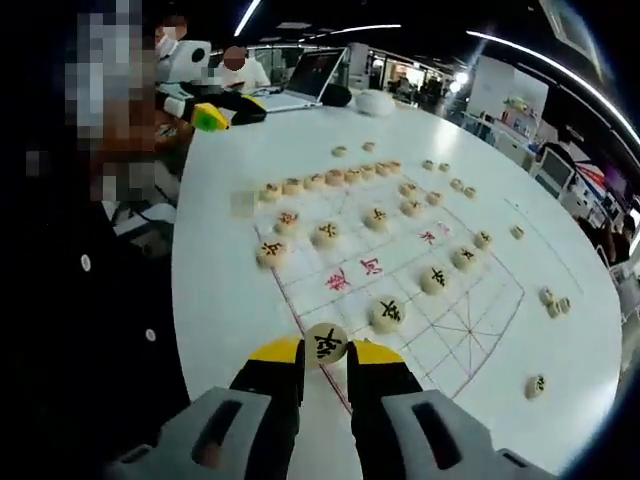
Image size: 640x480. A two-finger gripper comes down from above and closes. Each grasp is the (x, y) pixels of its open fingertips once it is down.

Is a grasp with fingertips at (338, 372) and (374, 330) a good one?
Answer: No

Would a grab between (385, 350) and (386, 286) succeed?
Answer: Yes

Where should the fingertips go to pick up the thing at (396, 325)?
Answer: [[361, 296], [409, 333]]

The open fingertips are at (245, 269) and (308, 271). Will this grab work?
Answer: No

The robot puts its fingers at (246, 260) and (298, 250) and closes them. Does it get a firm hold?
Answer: Yes

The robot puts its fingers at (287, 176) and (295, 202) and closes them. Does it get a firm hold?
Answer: Yes

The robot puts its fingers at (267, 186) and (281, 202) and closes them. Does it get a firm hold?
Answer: Yes

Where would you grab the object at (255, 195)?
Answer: [[279, 180], [295, 200]]

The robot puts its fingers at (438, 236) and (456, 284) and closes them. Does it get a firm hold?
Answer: No

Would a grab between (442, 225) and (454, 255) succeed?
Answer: No

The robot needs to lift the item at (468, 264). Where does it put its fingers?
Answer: [[447, 245], [478, 273]]

